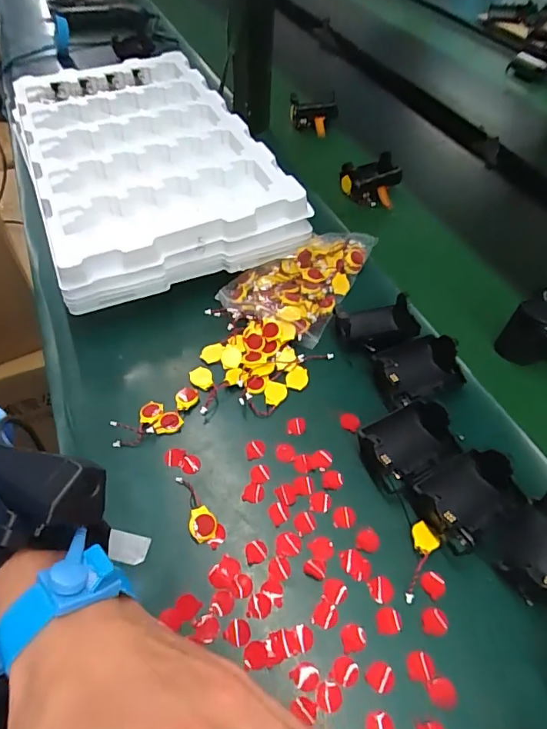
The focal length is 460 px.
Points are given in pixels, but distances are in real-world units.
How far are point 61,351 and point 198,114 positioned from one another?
1.143ft

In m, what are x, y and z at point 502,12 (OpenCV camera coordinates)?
(0.456, -0.700, 0.944)

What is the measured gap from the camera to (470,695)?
272 millimetres

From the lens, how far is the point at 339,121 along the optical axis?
706mm

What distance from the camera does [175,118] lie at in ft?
1.85

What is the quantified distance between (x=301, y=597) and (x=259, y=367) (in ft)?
0.63

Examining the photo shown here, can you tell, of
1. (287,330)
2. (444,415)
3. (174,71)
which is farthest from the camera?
(174,71)

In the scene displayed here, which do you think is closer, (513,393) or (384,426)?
(384,426)

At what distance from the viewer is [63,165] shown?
50.6 cm

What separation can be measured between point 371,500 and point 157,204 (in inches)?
14.36

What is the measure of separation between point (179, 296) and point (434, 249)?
0.31 metres

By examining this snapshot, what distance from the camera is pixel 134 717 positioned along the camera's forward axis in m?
0.16

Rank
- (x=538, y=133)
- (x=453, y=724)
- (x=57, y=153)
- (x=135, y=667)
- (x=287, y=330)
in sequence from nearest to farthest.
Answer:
(x=135, y=667) < (x=453, y=724) < (x=287, y=330) < (x=57, y=153) < (x=538, y=133)

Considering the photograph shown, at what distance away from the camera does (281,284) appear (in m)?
0.47

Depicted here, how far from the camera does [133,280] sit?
425 mm

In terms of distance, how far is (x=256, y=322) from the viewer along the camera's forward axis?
1.444ft

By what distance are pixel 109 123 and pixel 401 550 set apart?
1.858 ft

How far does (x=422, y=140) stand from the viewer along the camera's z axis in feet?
2.27

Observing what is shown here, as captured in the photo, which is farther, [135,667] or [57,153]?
[57,153]

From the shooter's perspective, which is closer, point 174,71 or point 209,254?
point 209,254

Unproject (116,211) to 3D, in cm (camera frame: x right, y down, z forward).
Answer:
(-15.9, -15.4, 46.4)

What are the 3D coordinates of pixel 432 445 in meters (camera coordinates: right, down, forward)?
(0.126, 0.065, 0.365)

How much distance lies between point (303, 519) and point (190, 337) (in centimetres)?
20.3
